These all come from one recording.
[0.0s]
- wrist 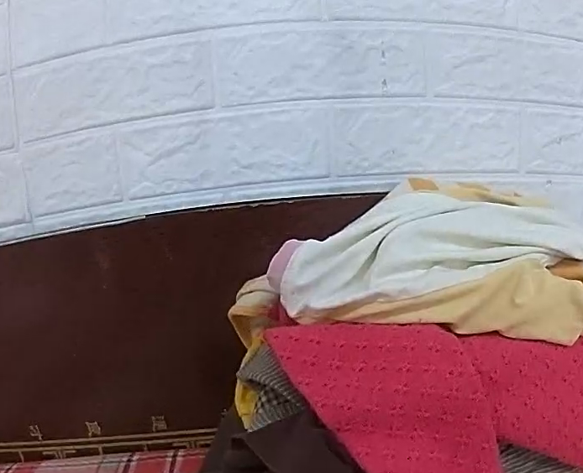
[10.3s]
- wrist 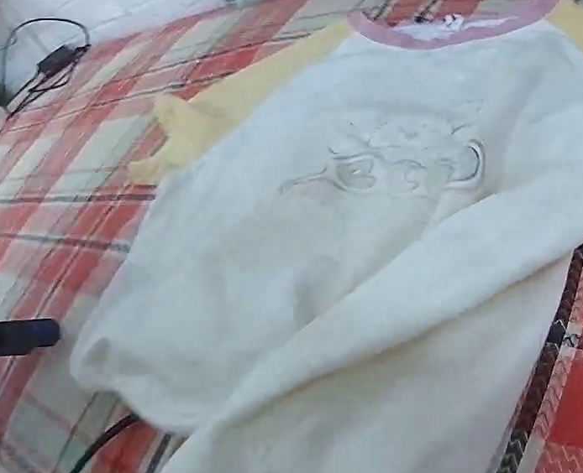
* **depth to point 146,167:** 39.5 centimeters
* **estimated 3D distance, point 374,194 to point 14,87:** 127.6 centimeters
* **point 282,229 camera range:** 26.4 centimeters
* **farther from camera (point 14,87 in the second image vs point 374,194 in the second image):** Point 14,87 in the second image
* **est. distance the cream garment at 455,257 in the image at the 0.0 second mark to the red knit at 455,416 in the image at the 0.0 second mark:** 11.2 centimeters
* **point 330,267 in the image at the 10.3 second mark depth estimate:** 23.4 centimeters
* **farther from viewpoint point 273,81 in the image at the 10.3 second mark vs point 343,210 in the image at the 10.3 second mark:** Point 273,81 in the image at the 10.3 second mark
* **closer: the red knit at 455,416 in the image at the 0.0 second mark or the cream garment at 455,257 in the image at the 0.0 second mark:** The red knit
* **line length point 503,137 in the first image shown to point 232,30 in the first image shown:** 27.8 centimeters
